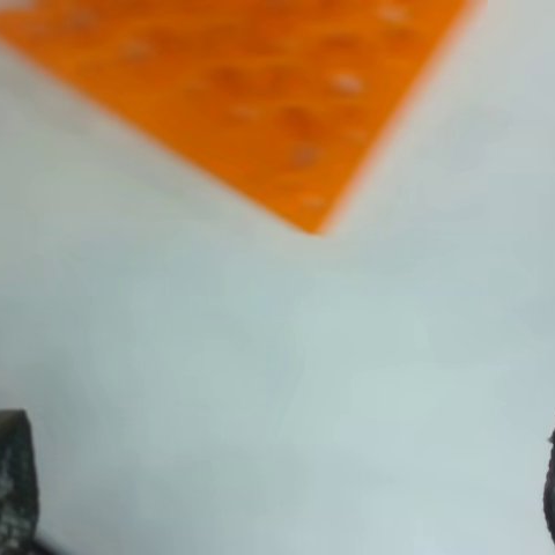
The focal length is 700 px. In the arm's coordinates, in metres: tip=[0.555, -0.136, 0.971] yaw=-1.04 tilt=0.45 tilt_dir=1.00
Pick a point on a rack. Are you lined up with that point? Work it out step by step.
Rack: at (244, 81)
Where the gripper would land: (358, 339)
Offset right in the image ≈ -0.049 m
Offset up in the image ≈ 0.120 m
Image right, in the arm's axes = (cos(yaw), sin(yaw)) = (cos(-1.04), sin(-1.04)) = (0.506, -0.862)
Image up, in the arm's axes = (-sin(yaw), cos(yaw)) = (0.862, 0.506)
Move = offset right × image right + offset up × image up = -0.049 × (0.506, -0.862) + 0.120 × (0.862, 0.506) = (0.079, 0.103) m
Goal = tip + move = (0.555, -0.136) + (0.079, 0.103) = (0.634, -0.033) m
Distance to move = √(0.079² + 0.103²) = 0.130 m
Lined up (within 0.02 m)? 0.130 ≥ 0.02, so no
